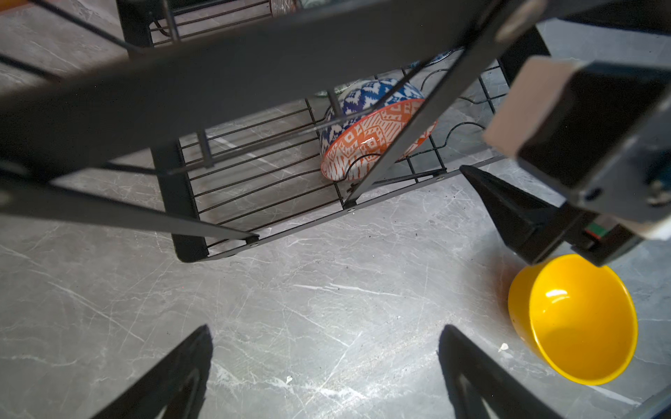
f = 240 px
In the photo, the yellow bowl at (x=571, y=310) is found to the right of the gripper.
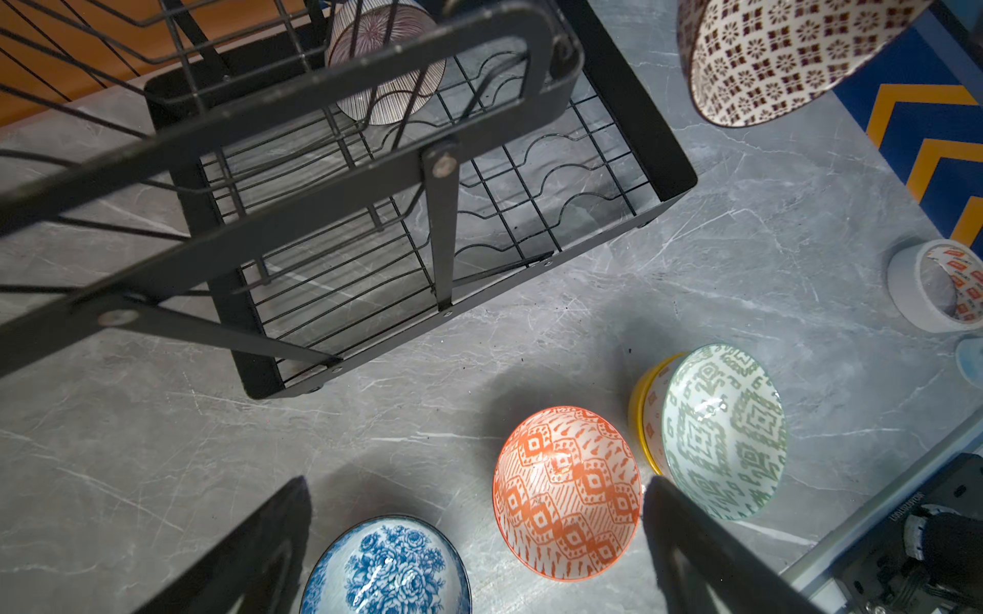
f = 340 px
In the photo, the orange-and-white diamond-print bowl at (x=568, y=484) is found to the right of the gripper.
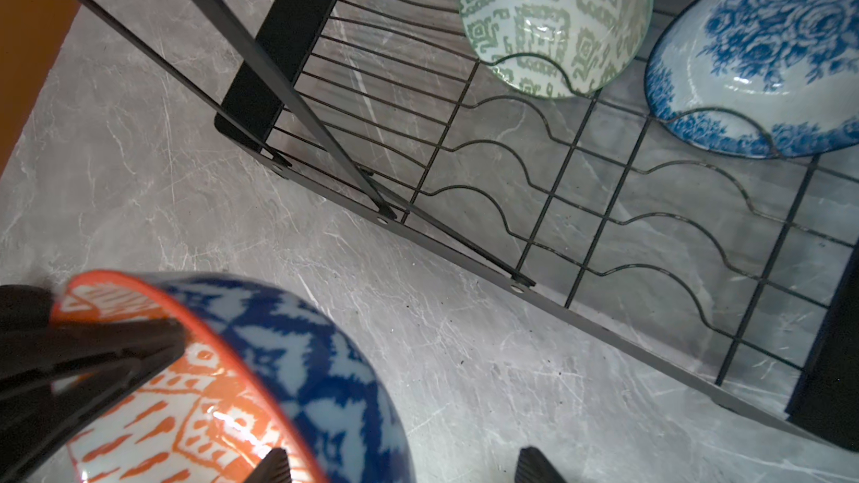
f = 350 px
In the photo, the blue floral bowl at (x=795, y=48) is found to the right of the gripper.
